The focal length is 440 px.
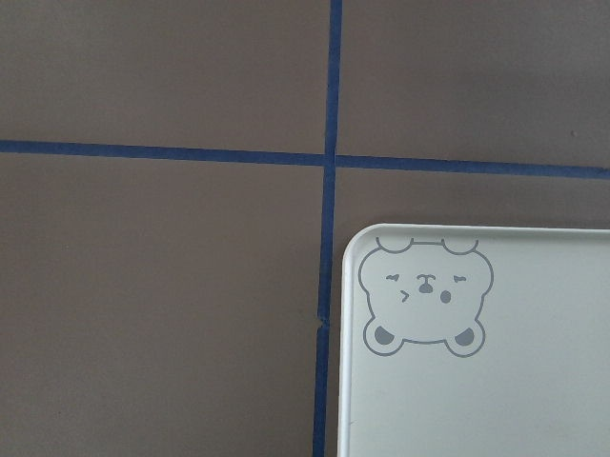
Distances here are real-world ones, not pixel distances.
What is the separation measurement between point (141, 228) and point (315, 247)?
145 mm

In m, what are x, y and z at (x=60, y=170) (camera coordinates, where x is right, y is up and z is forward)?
(-0.201, 0.049, 0.363)

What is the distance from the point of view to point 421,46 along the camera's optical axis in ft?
1.219

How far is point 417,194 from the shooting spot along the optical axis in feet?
1.218

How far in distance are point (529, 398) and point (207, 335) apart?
275mm

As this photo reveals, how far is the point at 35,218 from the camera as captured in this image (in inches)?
14.28

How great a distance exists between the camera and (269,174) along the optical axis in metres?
0.368

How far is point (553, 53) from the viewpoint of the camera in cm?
37.4

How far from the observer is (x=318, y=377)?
0.368 metres

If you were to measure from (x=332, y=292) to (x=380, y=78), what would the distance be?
184mm

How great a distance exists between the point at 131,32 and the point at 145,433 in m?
0.331

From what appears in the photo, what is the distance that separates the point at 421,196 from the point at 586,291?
16.2 centimetres

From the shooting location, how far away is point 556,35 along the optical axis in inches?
14.74

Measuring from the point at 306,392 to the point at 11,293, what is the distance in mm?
255

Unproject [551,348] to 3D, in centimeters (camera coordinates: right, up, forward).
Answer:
(20.7, -10.0, 37.3)

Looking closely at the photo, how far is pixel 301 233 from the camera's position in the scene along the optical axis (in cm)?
36.9

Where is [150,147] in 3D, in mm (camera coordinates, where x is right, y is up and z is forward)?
(-128, 69, 366)

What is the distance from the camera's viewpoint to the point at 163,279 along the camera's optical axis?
0.366m
